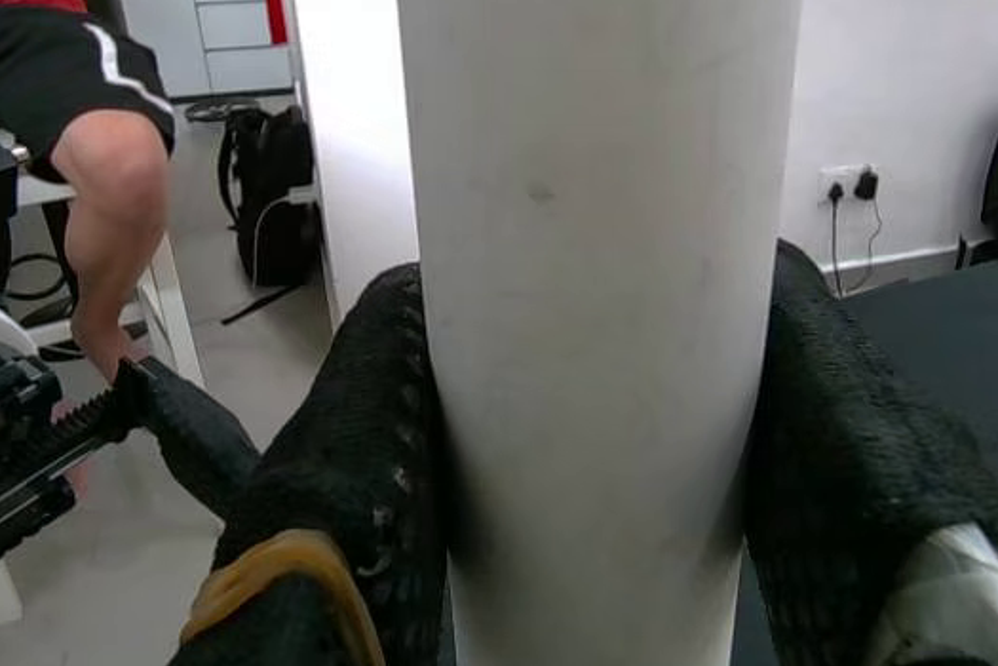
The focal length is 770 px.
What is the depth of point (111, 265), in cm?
96.7
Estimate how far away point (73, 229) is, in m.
0.956
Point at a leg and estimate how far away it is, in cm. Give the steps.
Position in the image: (109, 155)
Opposite edges: (68, 250), (160, 238)
Size in pixels = sqrt((160 - 68)**2 + (250 - 238)**2) = 93 px
Physical size ~ 11.1 cm
Depth = focal length * physical size / size in pixels = 770 * 11.1 / 93 = 91.9 cm
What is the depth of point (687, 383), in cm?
6.3
